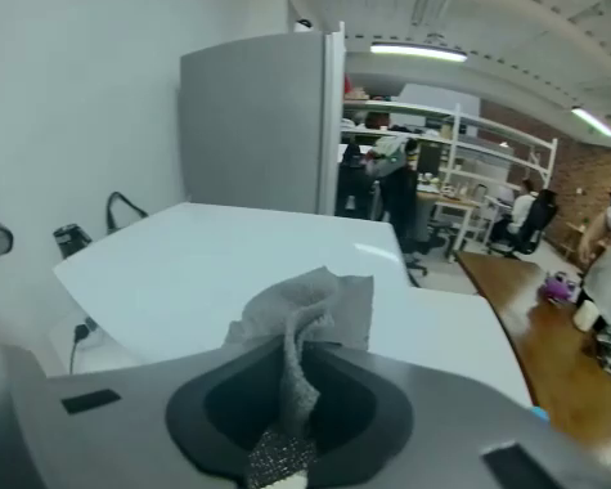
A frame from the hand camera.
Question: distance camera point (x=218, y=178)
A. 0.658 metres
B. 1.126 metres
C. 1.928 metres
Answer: A

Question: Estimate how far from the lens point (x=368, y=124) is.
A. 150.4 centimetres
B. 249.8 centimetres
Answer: B

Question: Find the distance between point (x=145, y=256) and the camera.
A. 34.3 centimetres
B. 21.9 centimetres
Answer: B

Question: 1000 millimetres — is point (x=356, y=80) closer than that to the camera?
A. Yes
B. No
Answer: B

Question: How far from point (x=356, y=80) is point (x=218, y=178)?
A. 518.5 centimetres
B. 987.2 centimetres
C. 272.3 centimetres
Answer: C

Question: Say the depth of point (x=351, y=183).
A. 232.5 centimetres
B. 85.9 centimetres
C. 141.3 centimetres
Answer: A

